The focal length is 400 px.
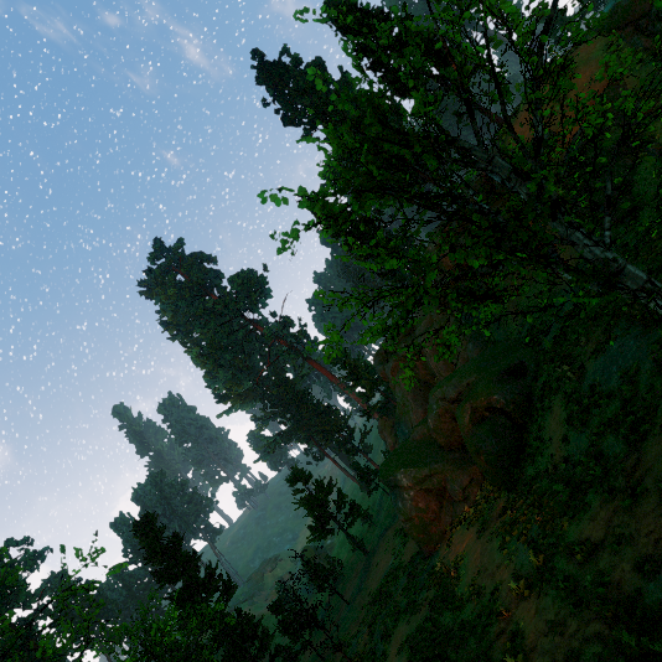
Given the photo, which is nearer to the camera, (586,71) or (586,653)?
(586,653)

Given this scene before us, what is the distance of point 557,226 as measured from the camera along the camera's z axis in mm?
6247

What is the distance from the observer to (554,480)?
43.1 ft

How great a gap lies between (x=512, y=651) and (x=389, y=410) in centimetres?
5726

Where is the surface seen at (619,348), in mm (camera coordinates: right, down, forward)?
(9025, 580, 11926)

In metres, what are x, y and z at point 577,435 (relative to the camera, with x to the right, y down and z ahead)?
(8.07, 3.45, 12.47)

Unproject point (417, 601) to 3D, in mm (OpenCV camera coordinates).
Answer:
(4304, 13525, 19079)

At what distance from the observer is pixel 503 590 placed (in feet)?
40.5

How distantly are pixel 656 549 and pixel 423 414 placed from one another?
82.0 feet

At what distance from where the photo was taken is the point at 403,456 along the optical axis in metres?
25.0

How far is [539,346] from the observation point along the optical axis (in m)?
18.5

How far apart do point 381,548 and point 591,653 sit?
31470mm

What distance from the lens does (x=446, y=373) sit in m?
30.8

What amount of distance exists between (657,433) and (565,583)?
13.9 feet

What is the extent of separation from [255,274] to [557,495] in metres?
63.3

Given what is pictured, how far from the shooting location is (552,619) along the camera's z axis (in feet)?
30.4

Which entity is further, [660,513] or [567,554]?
[567,554]

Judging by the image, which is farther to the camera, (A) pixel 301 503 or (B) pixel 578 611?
(A) pixel 301 503

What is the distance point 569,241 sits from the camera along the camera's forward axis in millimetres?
6124

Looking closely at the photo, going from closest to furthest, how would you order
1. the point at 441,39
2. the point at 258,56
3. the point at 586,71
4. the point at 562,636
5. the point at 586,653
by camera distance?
1. the point at 441,39
2. the point at 586,653
3. the point at 562,636
4. the point at 586,71
5. the point at 258,56

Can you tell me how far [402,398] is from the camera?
34.8 m

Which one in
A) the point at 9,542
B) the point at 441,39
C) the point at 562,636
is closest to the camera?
the point at 441,39

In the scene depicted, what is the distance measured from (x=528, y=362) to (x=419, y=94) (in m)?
16.5
